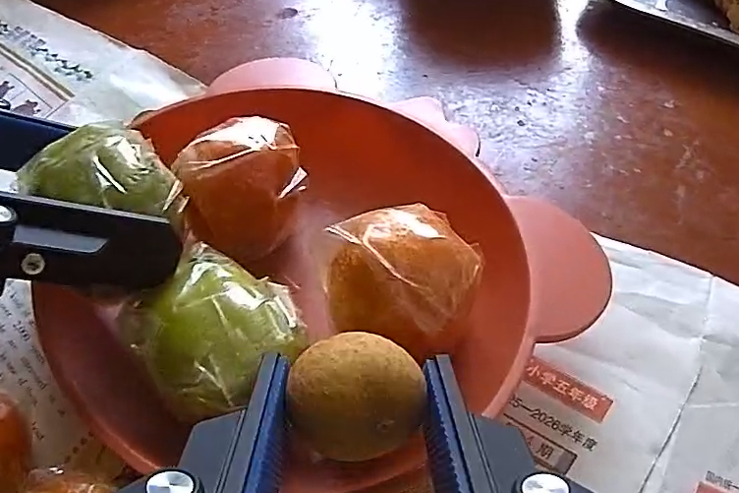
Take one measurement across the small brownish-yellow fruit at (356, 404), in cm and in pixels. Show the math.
True span ≈ 2.5 cm
Edge pixels: (356, 332), (356, 461)
Span in the image = 461 - 332 = 129 px
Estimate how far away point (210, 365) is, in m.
0.127
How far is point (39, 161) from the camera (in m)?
0.152
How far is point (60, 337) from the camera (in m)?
0.152
